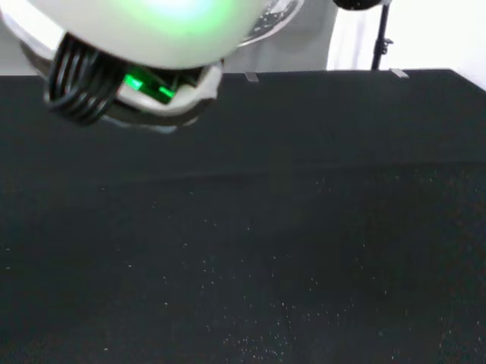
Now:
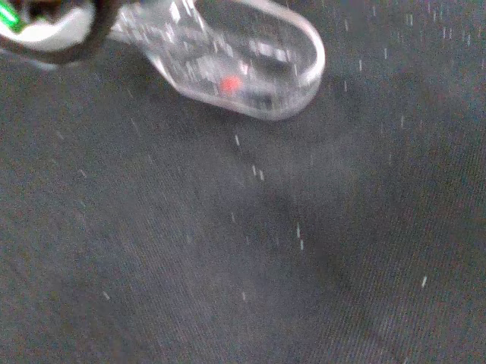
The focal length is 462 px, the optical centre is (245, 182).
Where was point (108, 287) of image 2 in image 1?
out of view
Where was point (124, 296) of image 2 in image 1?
out of view
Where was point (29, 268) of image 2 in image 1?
out of view
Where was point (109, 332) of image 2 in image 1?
out of view
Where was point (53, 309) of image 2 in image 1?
out of view
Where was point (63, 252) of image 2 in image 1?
out of view
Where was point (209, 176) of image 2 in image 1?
out of view
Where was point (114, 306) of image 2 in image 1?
out of view
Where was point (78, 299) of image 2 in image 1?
out of view
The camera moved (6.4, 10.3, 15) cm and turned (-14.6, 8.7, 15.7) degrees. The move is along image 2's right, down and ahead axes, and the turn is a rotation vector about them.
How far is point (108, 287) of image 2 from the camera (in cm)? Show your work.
In image 1: out of view, so can't triangulate
Estimated depth ~ 14.3 cm
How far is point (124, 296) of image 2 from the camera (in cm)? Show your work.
In image 1: out of view, so can't triangulate
Estimated depth ~ 14.1 cm
